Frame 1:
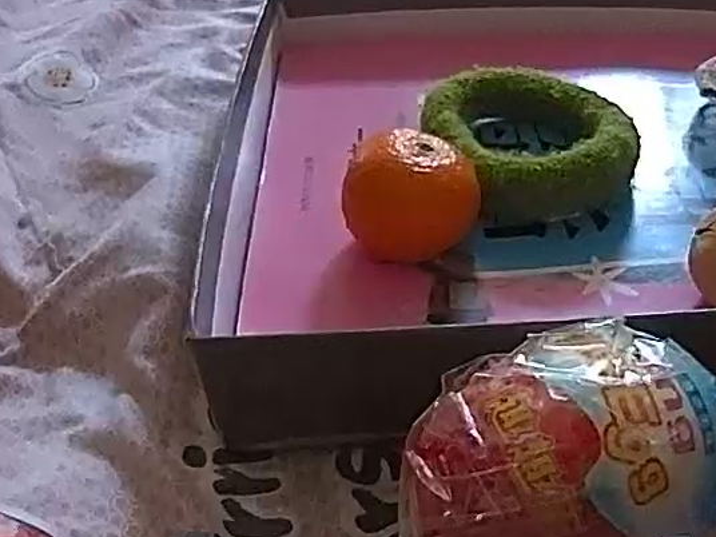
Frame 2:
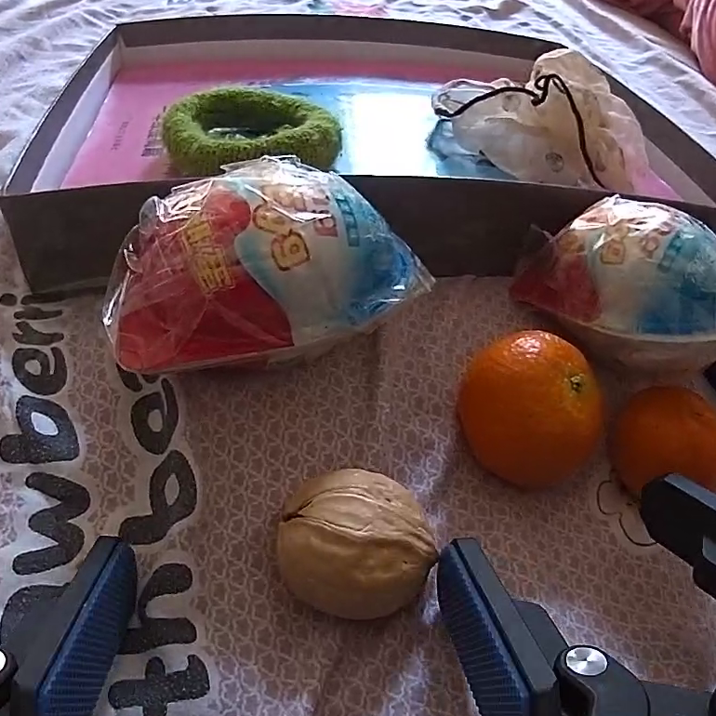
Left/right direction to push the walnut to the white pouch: right.
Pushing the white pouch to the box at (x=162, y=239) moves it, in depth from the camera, closer
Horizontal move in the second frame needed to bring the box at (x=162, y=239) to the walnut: right.
